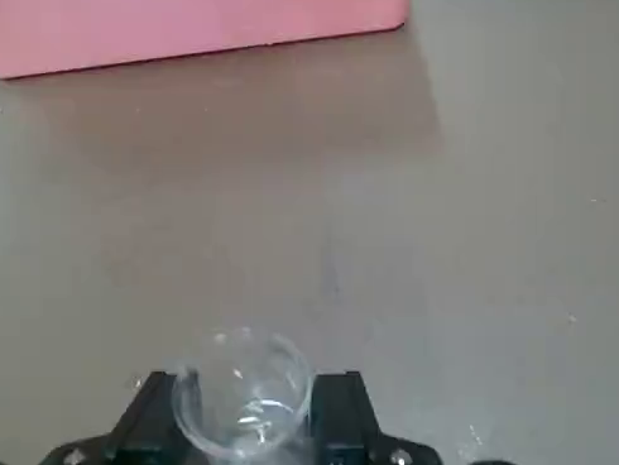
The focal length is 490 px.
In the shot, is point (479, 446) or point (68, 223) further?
point (68, 223)

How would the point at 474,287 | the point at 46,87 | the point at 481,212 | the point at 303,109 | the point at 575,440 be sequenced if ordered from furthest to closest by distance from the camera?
1. the point at 46,87
2. the point at 303,109
3. the point at 481,212
4. the point at 474,287
5. the point at 575,440

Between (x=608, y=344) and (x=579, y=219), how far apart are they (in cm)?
6.1

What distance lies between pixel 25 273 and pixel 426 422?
0.20m

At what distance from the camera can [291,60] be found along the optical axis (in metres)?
0.33

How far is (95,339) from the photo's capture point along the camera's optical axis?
21.4 centimetres

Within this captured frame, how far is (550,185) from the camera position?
239 mm

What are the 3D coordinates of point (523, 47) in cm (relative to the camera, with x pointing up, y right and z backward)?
(11.3, 13.0, -30.4)

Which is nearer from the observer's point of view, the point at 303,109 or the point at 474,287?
the point at 474,287

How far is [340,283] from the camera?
0.716ft

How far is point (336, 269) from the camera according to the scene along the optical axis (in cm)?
22.3

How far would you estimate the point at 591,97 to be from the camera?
27.1 centimetres

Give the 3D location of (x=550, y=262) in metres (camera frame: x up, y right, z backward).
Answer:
(-0.013, 0.103, -0.214)

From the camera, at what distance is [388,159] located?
26.0cm

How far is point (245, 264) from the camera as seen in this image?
0.23 meters

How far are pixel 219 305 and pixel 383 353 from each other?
75 mm

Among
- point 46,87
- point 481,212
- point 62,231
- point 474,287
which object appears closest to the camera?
point 474,287

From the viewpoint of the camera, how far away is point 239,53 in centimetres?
33.6

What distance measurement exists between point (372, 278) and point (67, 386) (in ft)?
0.46

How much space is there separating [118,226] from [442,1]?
0.872 ft

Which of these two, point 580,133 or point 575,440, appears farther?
point 580,133

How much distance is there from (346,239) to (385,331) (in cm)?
5.0

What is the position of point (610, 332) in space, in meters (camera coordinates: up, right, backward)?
(-0.039, 0.116, -0.192)
